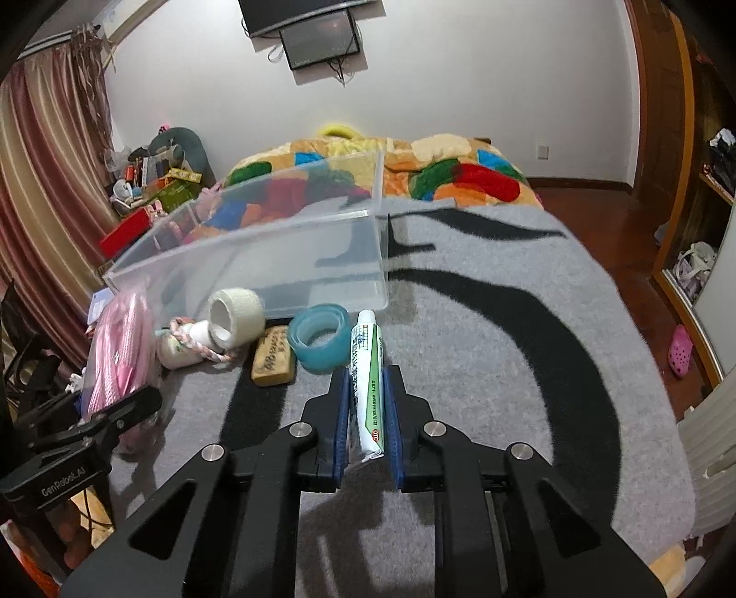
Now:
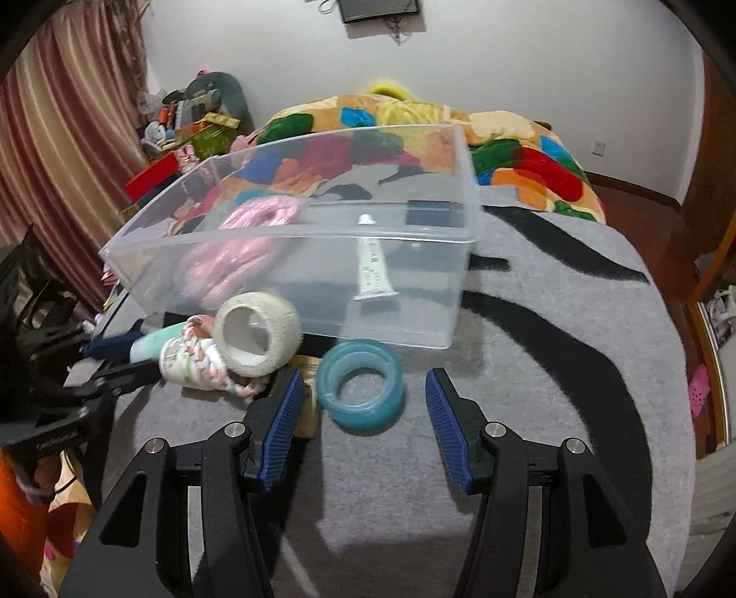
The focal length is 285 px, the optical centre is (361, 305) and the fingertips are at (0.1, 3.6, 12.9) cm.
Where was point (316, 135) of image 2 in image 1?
[272, 177]
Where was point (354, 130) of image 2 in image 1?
[306, 168]
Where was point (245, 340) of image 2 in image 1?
[224, 324]
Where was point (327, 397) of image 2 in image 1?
[297, 345]
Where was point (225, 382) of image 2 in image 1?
[210, 353]
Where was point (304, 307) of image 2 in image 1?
[267, 297]
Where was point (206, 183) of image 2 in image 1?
[176, 237]
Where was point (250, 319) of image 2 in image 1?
[226, 309]
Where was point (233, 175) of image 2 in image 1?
[204, 225]
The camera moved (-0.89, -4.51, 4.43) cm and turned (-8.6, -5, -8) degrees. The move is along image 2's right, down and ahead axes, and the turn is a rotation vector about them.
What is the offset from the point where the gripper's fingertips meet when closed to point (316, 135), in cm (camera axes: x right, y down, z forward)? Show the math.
Match in image 1: (272, 177)
Lens distortion: too large to triangulate
Estimated depth ~ 20.9 cm
Right of the camera ~ -3.9 cm
Down from the camera ~ -14.5 cm
From the fingertips = (right, down, depth) - fingertips = (-3.9, -14.5, 20.9) - (0.1, 3.6, 12.9) = (-4.0, -18.1, 8.0) cm
Between the fingers? no
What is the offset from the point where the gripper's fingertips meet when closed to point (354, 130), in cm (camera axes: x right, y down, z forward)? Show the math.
Match in image 1: (306, 168)
Lens distortion: too large to triangulate
Estimated depth ~ 20.0 cm
Right of the camera ~ -0.6 cm
Down from the camera ~ -14.3 cm
From the fingertips = (right, down, depth) - fingertips = (-0.6, -14.3, 20.0) - (0.1, 3.6, 12.9) = (-0.7, -17.9, 7.1) cm
Between the fingers? no
